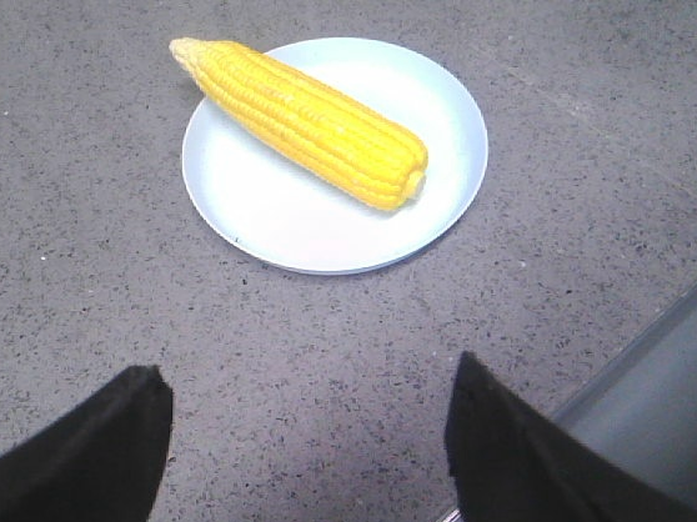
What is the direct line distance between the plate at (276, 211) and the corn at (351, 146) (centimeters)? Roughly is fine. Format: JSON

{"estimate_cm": 6}

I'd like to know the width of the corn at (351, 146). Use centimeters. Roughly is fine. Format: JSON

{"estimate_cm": 4}

